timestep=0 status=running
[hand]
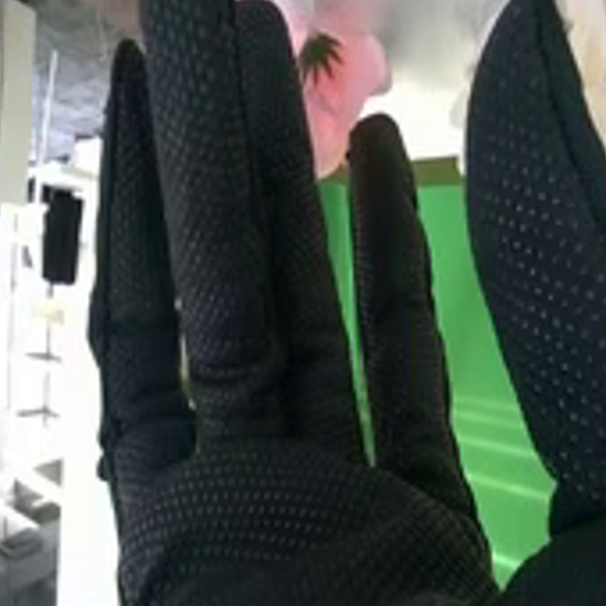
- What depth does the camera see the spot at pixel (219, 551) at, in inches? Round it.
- Approximately 3 inches
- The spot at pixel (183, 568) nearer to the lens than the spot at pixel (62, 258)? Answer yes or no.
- Yes
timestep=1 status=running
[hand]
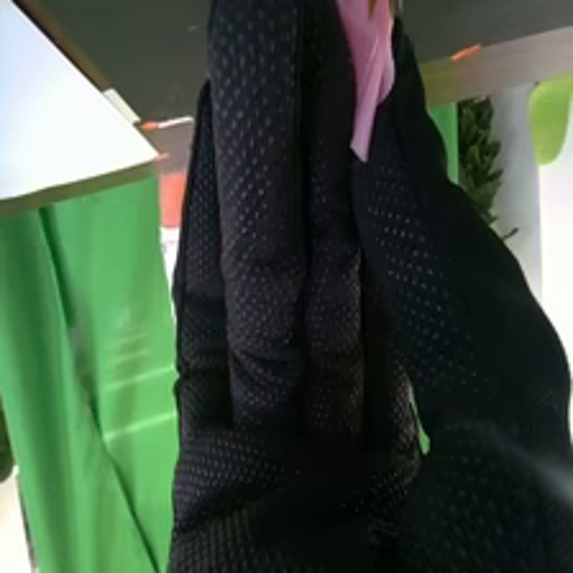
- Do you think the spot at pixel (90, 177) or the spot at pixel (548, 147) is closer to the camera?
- The spot at pixel (90, 177)
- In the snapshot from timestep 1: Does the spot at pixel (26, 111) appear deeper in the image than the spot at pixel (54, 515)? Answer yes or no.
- No
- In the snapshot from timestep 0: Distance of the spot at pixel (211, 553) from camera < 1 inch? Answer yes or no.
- No
